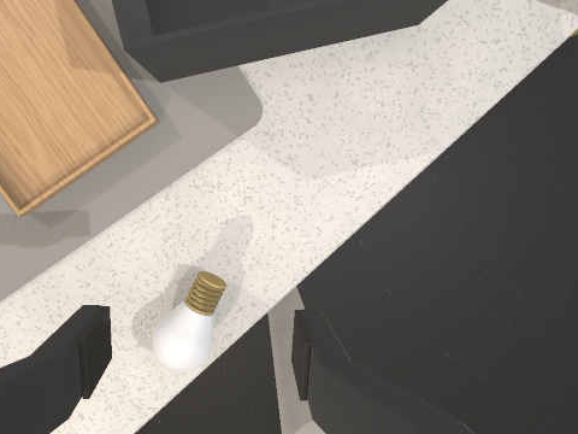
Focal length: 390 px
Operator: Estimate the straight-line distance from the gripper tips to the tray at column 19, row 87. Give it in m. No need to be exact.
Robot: 0.28 m
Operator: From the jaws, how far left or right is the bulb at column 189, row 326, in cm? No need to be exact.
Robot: 3 cm left
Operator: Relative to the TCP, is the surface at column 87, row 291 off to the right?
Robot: Nope
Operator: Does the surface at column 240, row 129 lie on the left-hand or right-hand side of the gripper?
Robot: Right
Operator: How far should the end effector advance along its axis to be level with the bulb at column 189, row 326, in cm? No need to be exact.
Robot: 16 cm
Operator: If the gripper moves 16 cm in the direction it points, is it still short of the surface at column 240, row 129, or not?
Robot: Yep
